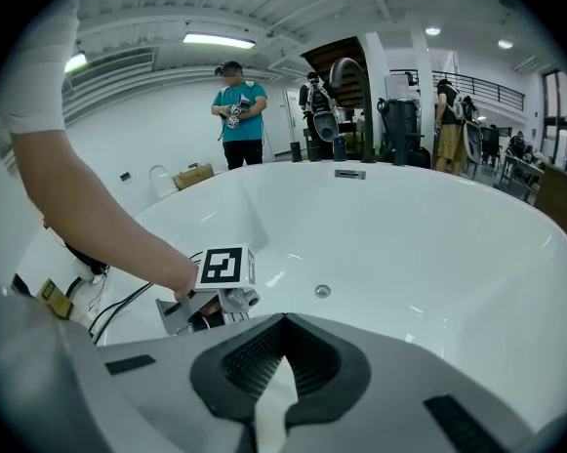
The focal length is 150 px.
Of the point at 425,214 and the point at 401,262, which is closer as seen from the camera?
the point at 425,214

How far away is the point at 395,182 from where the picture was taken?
35.9cm

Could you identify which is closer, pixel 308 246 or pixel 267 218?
pixel 308 246

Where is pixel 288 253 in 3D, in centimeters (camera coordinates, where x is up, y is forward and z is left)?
(-14.2, 76.5, -2.5)

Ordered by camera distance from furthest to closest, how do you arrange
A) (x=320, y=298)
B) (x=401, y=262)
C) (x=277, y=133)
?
(x=277, y=133)
(x=320, y=298)
(x=401, y=262)

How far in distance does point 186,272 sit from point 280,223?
58.4cm

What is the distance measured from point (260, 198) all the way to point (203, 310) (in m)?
0.717

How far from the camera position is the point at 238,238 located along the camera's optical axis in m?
0.855

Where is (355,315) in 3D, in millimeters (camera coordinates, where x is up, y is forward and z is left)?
(-309, 428, -253)

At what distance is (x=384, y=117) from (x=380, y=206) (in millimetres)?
1788

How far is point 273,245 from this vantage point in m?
0.842

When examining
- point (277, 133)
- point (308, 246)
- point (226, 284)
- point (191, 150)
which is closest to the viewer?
point (226, 284)

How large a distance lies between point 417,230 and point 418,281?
17.7cm

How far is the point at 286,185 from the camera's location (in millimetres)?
657

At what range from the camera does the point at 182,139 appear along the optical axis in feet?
7.431

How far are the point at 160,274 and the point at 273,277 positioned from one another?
0.532 meters

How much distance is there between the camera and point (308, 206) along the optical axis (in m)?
0.605

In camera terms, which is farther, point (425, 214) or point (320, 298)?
point (320, 298)

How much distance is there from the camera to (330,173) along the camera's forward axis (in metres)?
0.496

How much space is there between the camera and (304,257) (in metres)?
0.694

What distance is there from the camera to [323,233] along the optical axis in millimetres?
591

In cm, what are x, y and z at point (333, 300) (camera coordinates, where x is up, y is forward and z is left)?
(-28.0, 50.5, -19.1)

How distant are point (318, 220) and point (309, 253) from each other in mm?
172
